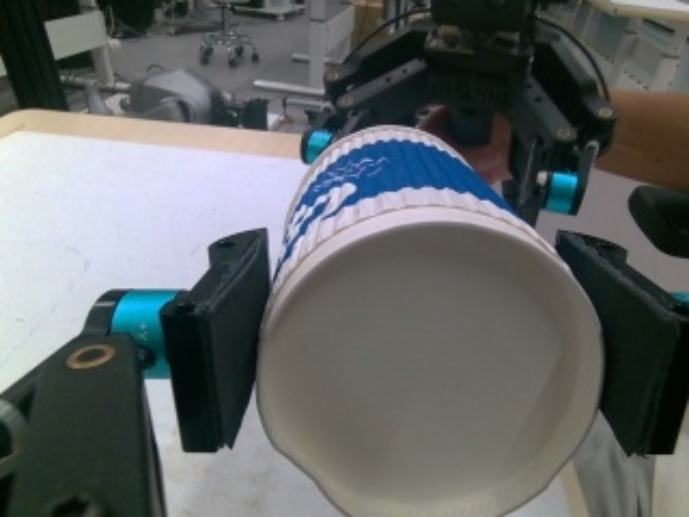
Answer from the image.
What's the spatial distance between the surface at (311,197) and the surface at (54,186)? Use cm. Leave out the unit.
41.1

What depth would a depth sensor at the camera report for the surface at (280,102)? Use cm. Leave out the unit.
241.4

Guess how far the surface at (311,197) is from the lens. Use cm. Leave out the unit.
10.6

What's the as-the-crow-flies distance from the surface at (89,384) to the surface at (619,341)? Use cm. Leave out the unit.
8.5

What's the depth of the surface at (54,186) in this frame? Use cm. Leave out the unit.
42.8

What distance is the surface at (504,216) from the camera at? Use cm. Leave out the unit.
7.9

